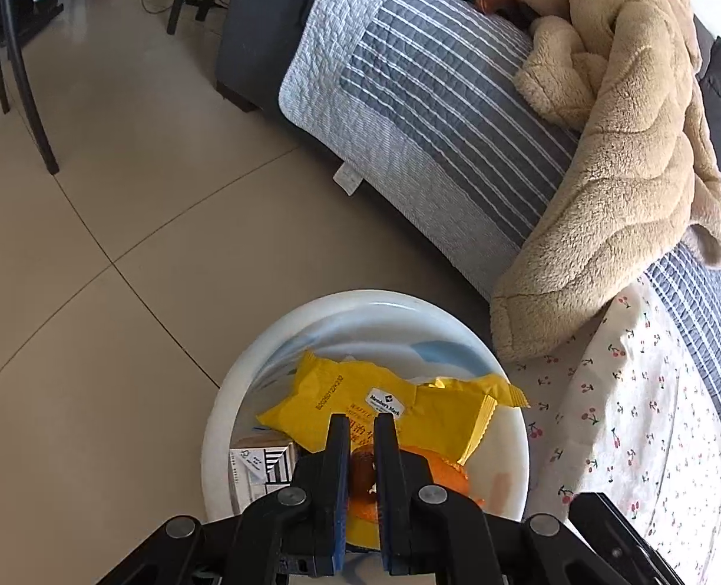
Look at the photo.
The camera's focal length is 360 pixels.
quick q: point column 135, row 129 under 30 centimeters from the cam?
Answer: no
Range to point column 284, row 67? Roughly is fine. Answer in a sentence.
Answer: In camera coordinates, point column 284, row 67 has a depth of 52 centimeters.
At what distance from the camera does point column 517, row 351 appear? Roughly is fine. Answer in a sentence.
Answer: The depth of point column 517, row 351 is 33 centimeters.
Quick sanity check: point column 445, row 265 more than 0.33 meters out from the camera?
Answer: yes
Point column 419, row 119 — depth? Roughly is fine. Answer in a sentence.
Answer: The range from the camera to point column 419, row 119 is 43 centimeters.
